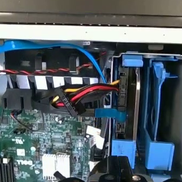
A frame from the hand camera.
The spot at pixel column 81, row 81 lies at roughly 237 mm from the camera.
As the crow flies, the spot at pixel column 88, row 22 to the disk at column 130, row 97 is 70 mm.
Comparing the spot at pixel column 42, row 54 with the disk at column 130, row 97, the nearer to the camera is the disk at column 130, row 97.
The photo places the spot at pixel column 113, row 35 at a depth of 157 mm.
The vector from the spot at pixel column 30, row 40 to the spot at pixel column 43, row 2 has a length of 29 mm.
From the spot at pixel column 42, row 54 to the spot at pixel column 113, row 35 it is 100 mm.
